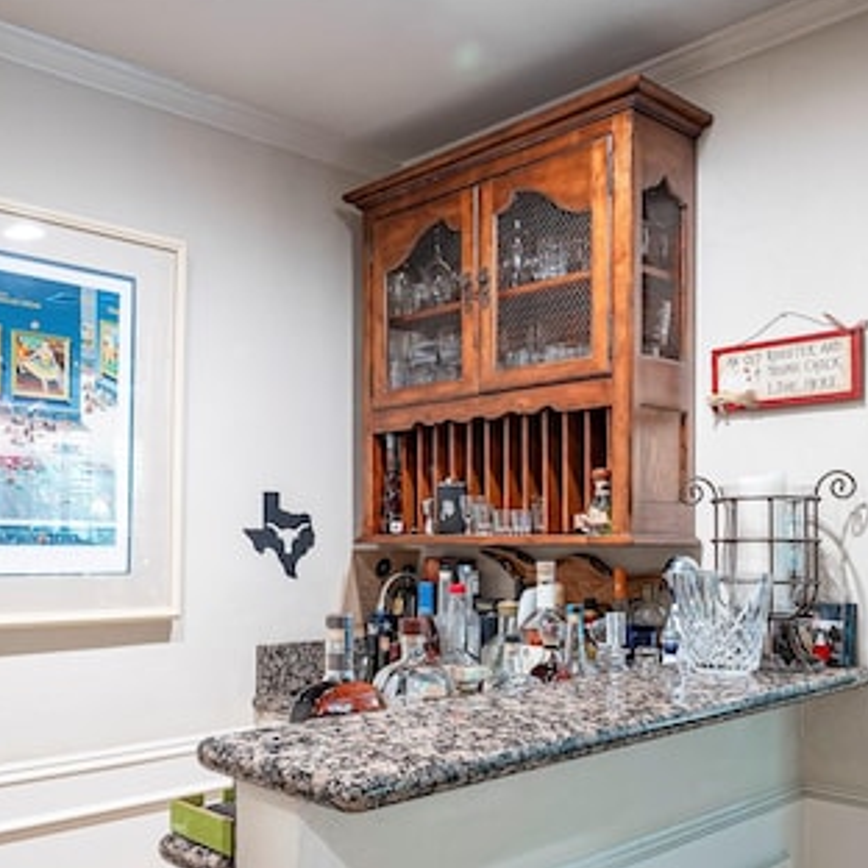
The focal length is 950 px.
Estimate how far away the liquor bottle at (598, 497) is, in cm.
217.2
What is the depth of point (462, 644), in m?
2.60
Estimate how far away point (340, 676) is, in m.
1.73
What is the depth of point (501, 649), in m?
2.37
